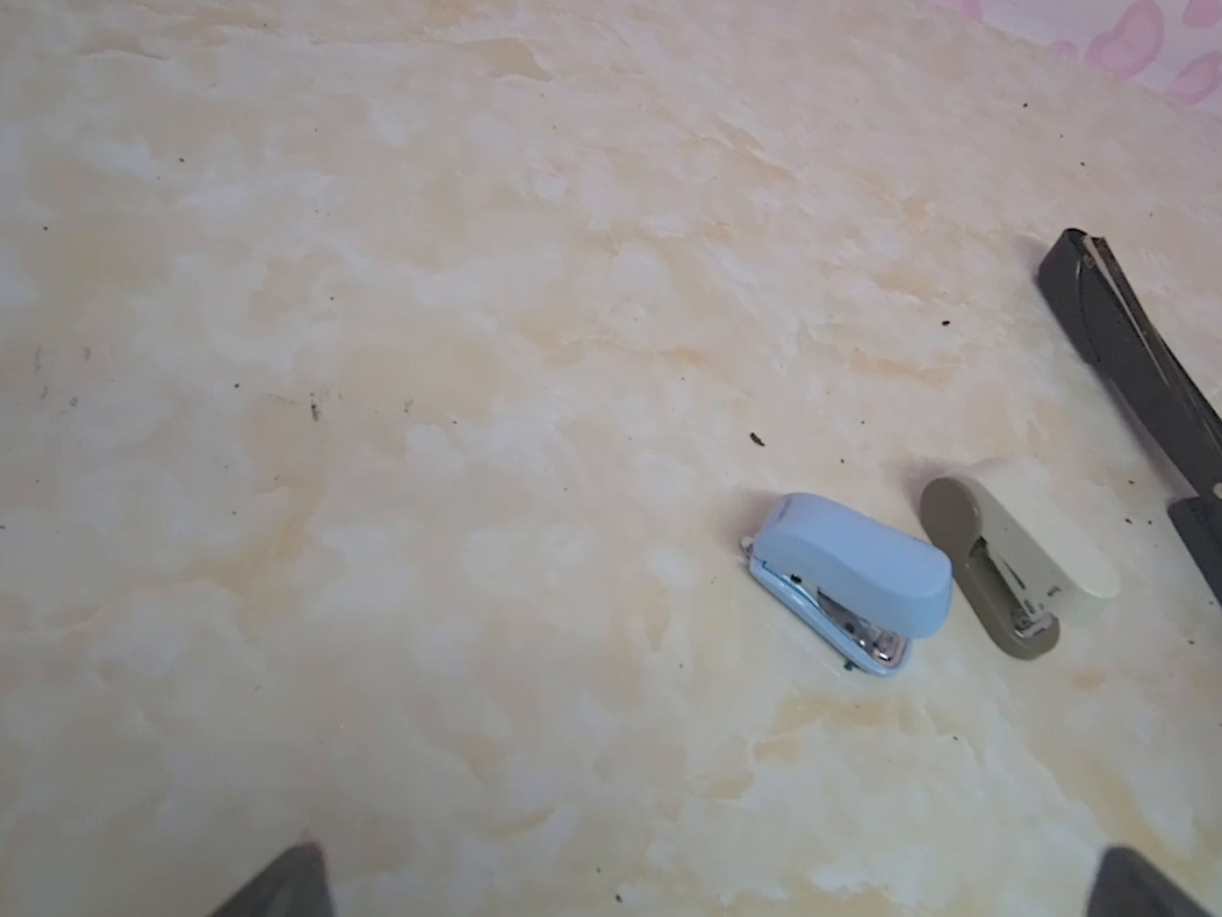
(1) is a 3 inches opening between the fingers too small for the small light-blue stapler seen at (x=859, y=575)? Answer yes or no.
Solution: no
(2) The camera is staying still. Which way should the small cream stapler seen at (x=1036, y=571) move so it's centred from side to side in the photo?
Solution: left
